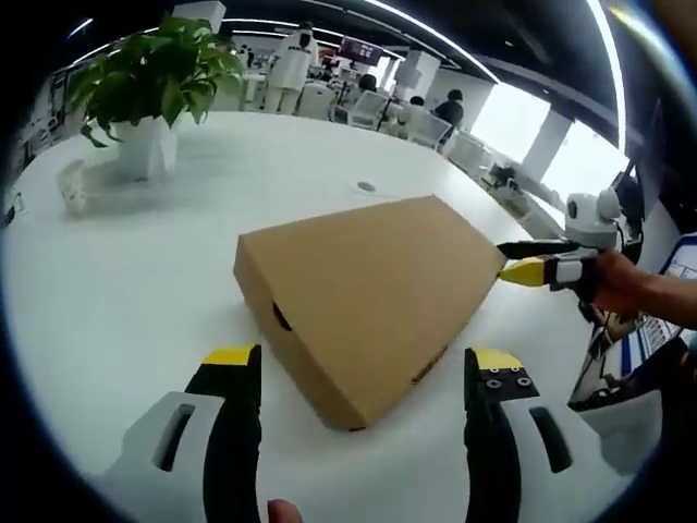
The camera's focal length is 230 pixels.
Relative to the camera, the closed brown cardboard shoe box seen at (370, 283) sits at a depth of 16.6 centimeters.
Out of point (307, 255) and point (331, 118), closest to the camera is point (307, 255).
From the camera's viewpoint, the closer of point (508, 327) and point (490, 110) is point (508, 327).
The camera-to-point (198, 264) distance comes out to 22.2 centimeters.
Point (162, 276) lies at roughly 19.0 centimeters from the camera.
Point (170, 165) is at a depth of 32.5 centimeters.
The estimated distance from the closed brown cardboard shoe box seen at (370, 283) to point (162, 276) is 23.1 centimeters.
